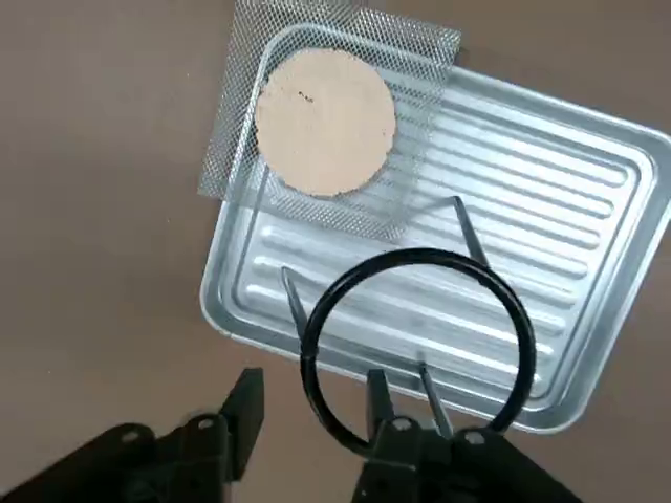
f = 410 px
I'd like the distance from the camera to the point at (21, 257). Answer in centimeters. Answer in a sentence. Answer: The estimated depth of the point at (21, 257) from the camera is 27.5 cm.
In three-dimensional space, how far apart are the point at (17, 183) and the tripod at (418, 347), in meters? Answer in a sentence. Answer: Measured point to point, the point at (17, 183) and the tripod at (418, 347) are 0.287 m apart.
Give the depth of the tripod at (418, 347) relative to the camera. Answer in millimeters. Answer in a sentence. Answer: From the viewpoint of this photo, the tripod at (418, 347) is 268 mm away.
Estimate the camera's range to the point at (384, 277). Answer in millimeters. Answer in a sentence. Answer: The depth of the point at (384, 277) is 262 mm.
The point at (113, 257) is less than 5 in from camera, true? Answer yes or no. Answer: No.
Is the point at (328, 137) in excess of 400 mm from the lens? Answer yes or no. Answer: No.
